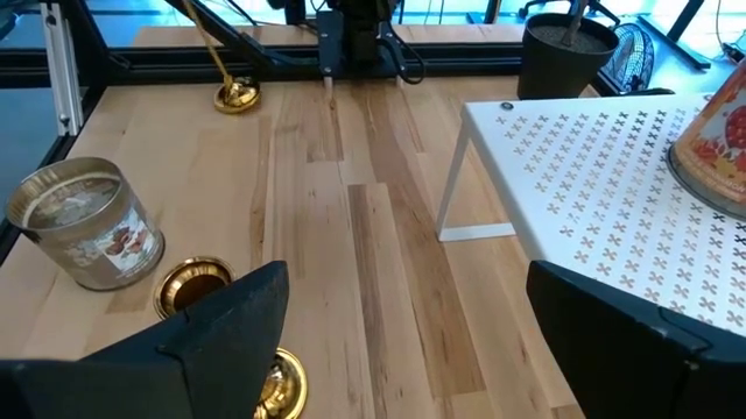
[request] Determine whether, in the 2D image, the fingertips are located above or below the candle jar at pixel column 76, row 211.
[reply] In the 2D image, the fingertips are below the candle jar at pixel column 76, row 211.
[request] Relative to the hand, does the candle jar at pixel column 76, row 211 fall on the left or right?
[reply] My answer: left.
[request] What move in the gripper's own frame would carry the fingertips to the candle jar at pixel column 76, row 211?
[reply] It's 24.8 centimeters left, 4.7 centimeters down and 17.5 centimeters forward.
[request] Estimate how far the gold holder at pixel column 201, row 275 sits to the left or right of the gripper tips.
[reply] That's 9.1 centimeters left.
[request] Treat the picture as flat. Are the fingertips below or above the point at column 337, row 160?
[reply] In the picture, the fingertips are below the point at column 337, row 160.
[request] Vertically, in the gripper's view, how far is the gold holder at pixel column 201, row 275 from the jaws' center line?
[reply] It's 3.1 centimeters down.
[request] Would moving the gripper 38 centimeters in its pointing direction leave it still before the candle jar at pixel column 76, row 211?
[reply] No
